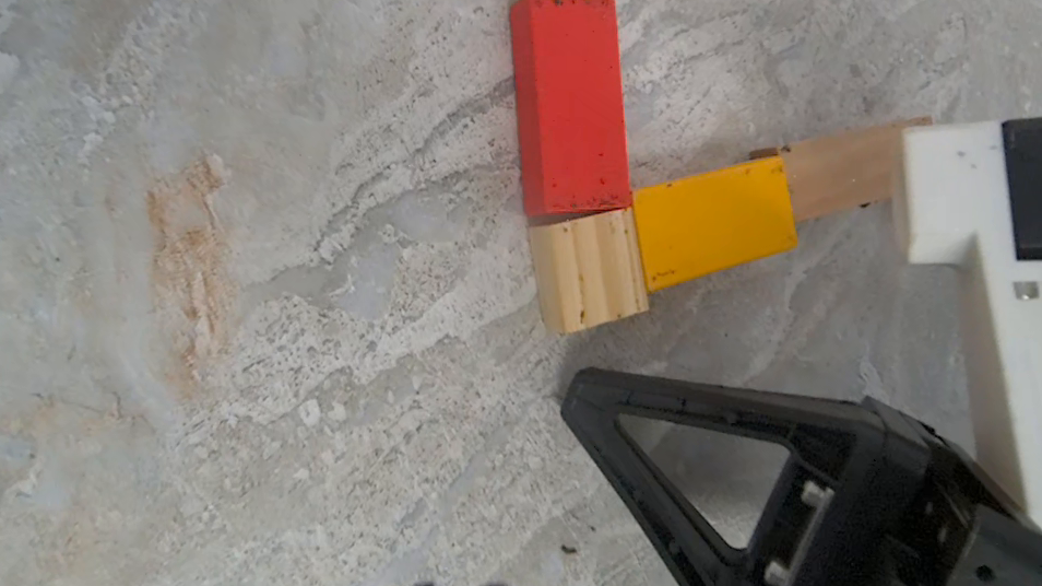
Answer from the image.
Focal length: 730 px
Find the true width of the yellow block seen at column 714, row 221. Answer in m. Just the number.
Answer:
0.029
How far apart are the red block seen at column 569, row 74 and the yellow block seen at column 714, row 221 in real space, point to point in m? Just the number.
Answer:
0.065
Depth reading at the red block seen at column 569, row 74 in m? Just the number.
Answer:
0.212
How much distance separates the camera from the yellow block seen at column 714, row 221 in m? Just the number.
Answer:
0.230
